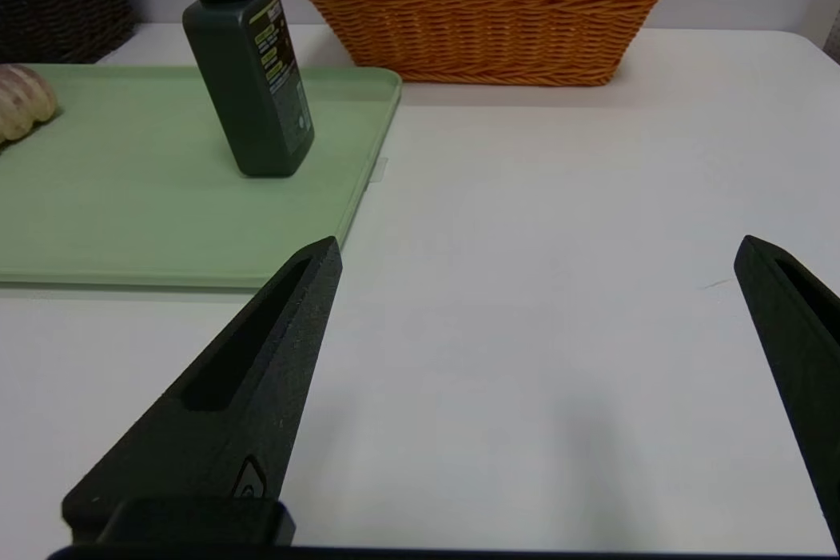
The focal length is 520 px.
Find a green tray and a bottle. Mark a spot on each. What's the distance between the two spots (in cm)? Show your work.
Green tray: at (120, 202), depth ≈ 32.1 cm
Bottle: at (233, 22), depth ≈ 27.1 cm
Difference across the image ≈ 13.0 cm
Depth difference = 32.1 - 27.1 = 5.0 cm
Total distance = √(difference across the image² + depth difference²) = √(13.0² + 5.0²) = 13.9 cm
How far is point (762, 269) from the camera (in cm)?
10.8
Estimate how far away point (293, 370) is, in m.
0.09
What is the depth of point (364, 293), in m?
0.27
